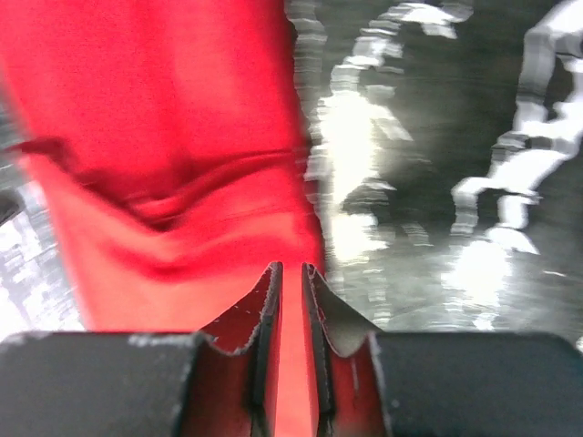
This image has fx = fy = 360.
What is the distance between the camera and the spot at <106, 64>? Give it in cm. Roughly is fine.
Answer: 19 centimeters
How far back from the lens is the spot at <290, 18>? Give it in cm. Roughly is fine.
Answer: 14 centimeters
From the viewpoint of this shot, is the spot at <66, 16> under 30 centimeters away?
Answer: yes
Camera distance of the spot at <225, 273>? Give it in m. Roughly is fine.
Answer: 0.20 meters
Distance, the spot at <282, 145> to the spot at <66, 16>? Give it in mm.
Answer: 140 millimeters
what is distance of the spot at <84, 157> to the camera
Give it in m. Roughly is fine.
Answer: 0.22 meters
